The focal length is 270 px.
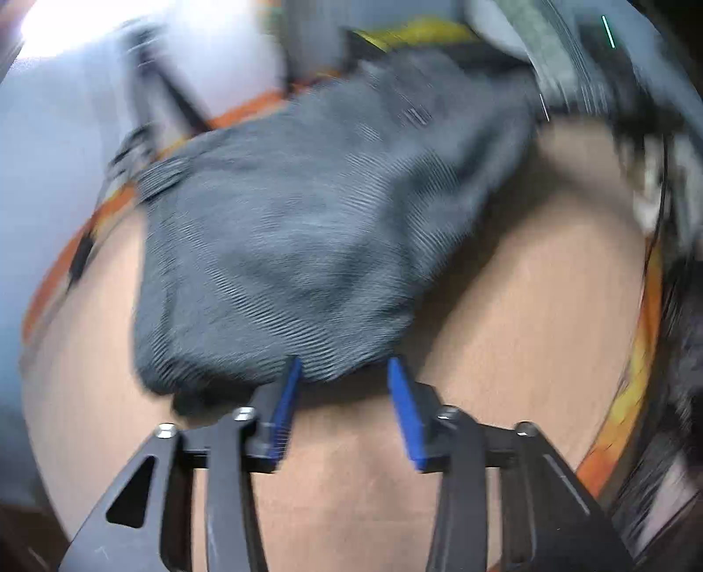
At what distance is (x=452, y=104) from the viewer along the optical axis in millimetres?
197

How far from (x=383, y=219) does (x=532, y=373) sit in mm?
137

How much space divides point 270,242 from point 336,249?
4.3 centimetres

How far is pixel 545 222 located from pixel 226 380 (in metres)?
0.28

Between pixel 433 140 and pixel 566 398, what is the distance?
21.0cm

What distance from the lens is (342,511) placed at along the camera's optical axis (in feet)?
0.36

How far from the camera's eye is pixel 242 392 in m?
0.14

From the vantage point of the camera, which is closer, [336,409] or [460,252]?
[336,409]

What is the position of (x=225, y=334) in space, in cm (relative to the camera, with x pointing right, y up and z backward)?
(-6.5, -2.1, -13.1)

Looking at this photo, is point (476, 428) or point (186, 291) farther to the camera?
point (186, 291)

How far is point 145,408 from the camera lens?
130 mm

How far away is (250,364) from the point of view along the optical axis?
0.406ft

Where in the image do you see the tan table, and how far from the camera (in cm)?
(527, 352), 14.8 cm

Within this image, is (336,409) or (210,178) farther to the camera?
(210,178)

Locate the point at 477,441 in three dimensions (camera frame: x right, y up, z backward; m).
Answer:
(0.036, -0.040, -0.061)

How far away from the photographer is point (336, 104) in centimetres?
22.4

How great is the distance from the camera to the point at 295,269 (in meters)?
0.14

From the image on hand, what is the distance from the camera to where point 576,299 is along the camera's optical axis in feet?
0.53
